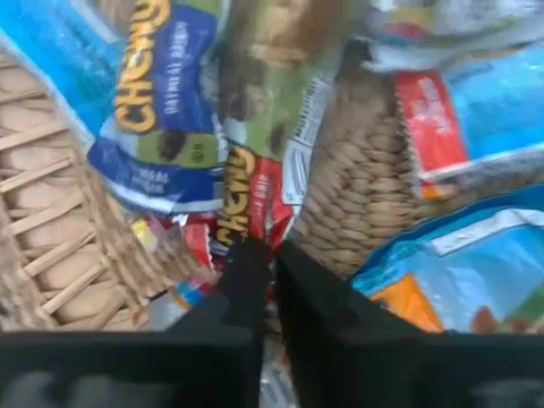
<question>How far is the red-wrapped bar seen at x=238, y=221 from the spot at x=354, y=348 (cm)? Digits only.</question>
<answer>5.4</answer>
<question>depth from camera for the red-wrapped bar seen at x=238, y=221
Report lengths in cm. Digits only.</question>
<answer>10.2</answer>
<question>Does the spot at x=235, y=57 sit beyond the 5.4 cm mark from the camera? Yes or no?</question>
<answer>Yes.</answer>
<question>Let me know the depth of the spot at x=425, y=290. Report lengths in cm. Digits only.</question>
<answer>10.4</answer>
